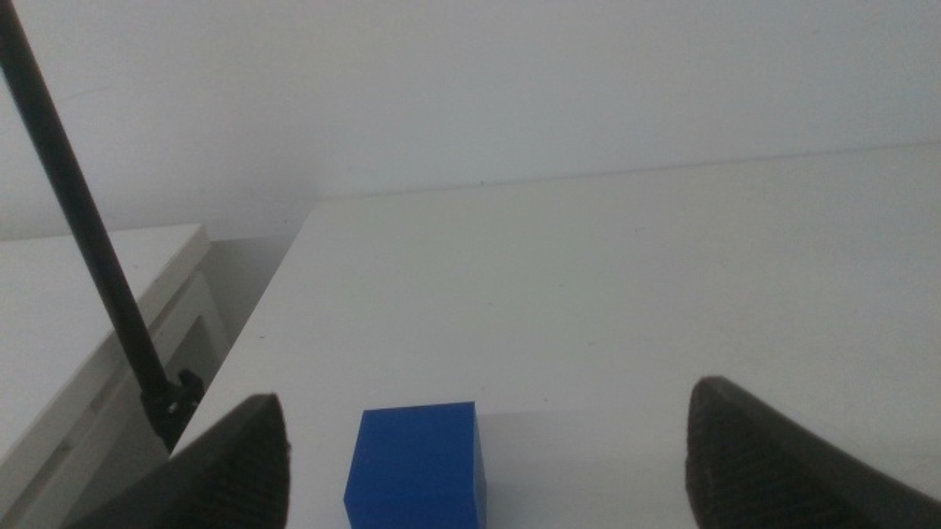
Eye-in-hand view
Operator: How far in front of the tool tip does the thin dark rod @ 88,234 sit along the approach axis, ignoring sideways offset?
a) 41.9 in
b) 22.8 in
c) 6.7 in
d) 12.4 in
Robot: d
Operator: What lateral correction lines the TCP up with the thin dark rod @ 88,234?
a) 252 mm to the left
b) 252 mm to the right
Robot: a
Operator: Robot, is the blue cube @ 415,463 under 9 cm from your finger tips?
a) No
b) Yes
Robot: a
